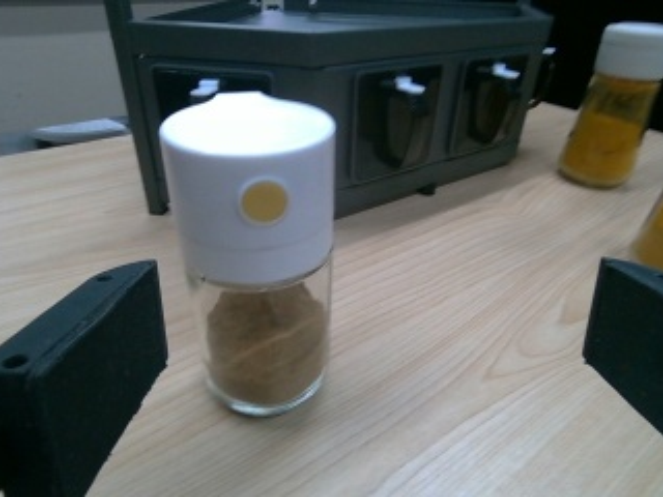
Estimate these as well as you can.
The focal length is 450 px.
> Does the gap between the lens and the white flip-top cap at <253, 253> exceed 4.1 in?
Yep.
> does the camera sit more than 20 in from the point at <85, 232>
Nope.
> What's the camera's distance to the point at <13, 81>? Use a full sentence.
The range from the camera to the point at <13, 81> is 50.1 in.
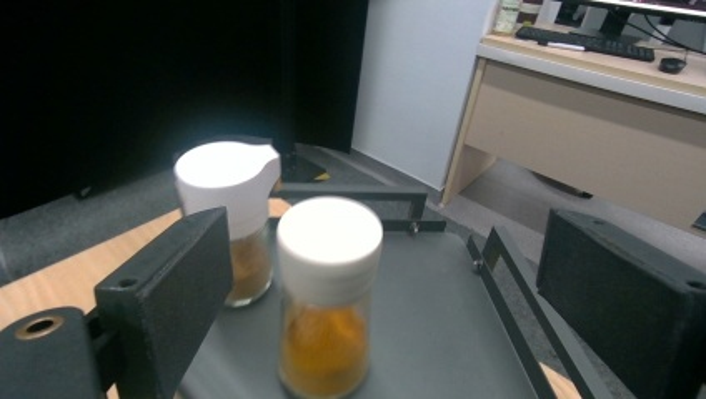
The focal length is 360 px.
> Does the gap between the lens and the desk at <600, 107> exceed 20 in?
Yep.
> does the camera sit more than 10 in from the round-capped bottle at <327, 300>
Nope.
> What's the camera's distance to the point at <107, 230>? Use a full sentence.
The range from the camera to the point at <107, 230> is 56.1 in.
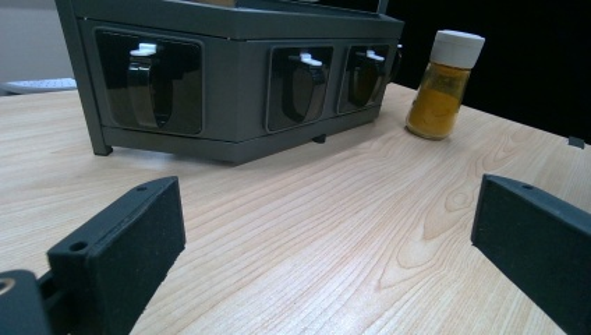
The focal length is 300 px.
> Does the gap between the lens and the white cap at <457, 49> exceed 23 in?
Nope.
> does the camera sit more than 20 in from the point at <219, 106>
Nope.
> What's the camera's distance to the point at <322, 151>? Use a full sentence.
The range from the camera to the point at <322, 151> is 13.9 in.
